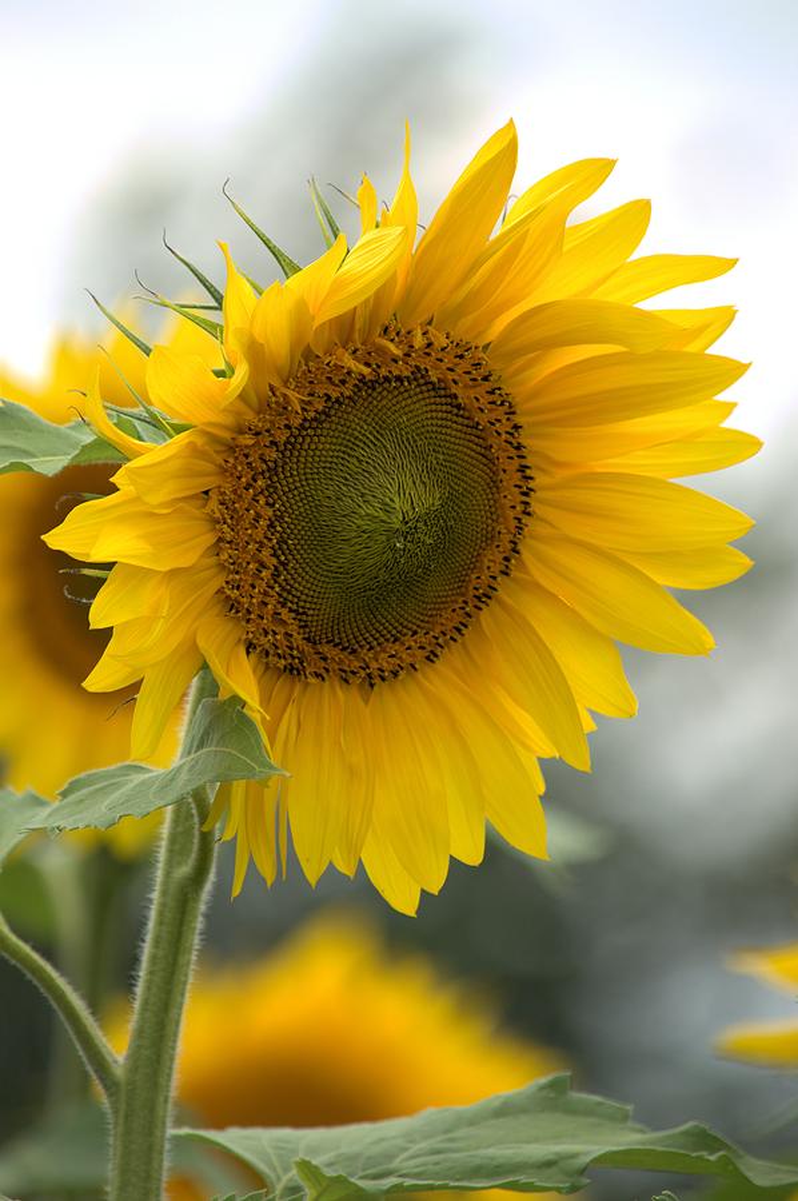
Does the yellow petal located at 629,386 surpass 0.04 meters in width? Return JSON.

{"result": false}

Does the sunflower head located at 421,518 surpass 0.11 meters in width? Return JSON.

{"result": true}

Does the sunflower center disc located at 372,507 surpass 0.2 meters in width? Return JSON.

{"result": false}

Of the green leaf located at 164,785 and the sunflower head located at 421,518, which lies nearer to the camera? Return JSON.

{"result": "green leaf"}

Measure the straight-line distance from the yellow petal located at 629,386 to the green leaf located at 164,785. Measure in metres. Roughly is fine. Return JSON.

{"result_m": 0.18}

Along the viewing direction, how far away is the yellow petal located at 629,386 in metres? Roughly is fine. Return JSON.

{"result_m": 0.77}

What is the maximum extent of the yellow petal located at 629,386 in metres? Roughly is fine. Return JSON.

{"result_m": 0.07}

